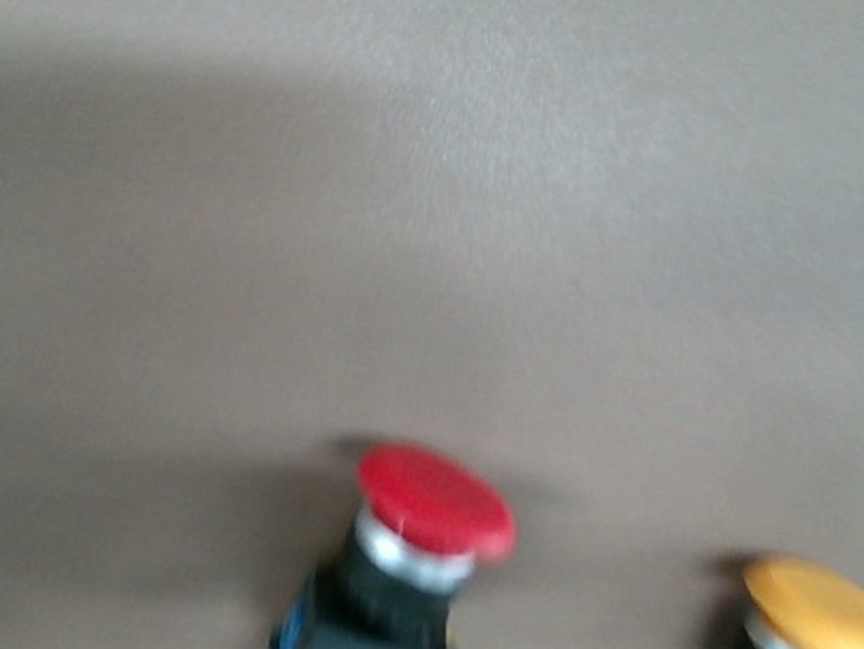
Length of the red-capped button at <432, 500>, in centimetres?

Roughly 3.8 centimetres

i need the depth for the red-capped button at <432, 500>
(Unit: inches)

Roughly 7.1 inches

